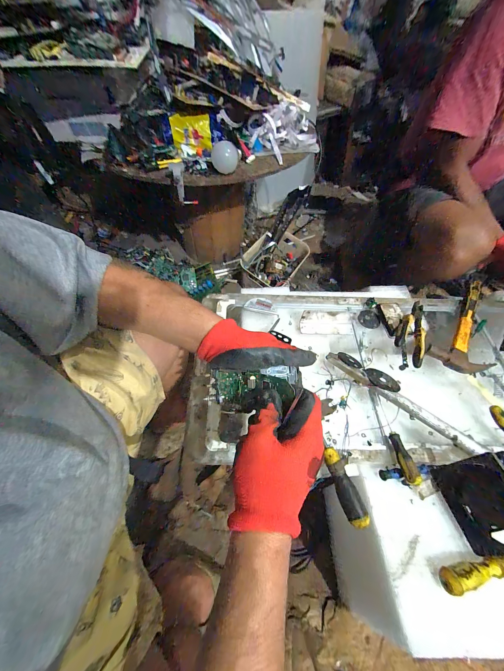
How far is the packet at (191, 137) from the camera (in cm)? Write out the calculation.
Endpoints: (170, 134), (221, 134)
Real size ≈ 13.0 cm
Size in the image = 221 - 170 = 51 px
Focal length ≈ 230 px
Depth = focal length · real size / size in the image = 230 · 13.0 / 51 = 58.6 cm
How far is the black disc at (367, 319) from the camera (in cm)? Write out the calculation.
Endpoints: (357, 319), (379, 319)
Real size ≈ 5.8 cm
Size in the image = 379 - 357 = 22 px
Depth = focal length · real size / size in the image = 230 · 5.8 / 22 = 60.6 cm
